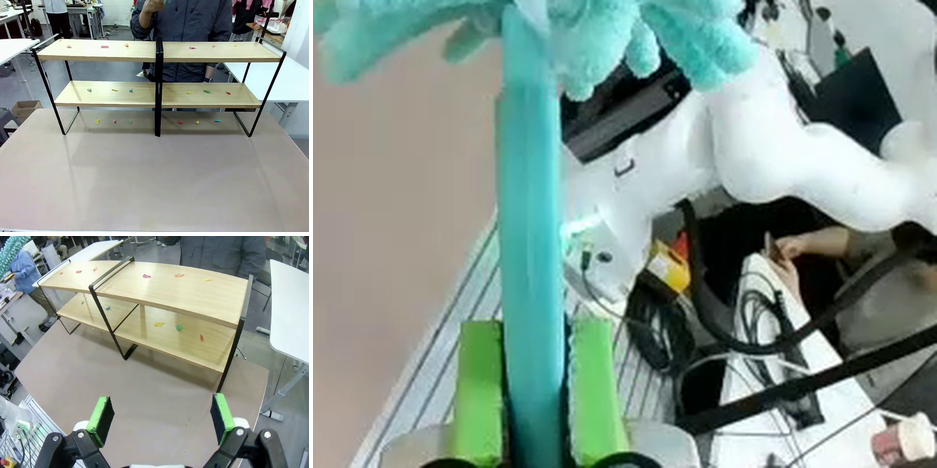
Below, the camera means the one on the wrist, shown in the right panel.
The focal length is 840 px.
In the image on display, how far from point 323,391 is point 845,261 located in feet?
6.761

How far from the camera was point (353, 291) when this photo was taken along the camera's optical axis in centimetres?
72.4

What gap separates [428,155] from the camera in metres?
0.880

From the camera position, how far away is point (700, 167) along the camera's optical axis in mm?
1144

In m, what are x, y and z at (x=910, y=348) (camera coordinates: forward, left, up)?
(0.762, -0.272, -0.111)

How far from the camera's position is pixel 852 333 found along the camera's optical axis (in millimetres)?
2364

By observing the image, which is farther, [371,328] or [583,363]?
[371,328]

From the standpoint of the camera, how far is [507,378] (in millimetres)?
132

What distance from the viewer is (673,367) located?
1.354 meters

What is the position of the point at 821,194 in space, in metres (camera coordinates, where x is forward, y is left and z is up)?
(1.107, -0.265, 0.050)

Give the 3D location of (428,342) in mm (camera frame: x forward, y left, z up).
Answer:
(784, 186, -106)

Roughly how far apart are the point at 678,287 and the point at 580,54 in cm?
123.7

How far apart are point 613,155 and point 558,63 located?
1075 millimetres

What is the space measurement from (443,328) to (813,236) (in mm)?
1792

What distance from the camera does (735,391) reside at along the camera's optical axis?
4.270 feet

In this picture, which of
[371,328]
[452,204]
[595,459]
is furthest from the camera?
[452,204]

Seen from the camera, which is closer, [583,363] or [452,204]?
[583,363]

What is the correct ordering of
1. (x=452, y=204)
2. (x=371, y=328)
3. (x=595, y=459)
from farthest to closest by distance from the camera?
(x=452, y=204)
(x=371, y=328)
(x=595, y=459)

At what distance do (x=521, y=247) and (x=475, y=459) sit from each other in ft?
0.110

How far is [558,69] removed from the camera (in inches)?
4.81

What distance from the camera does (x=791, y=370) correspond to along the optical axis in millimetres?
1450

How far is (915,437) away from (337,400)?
1.198m
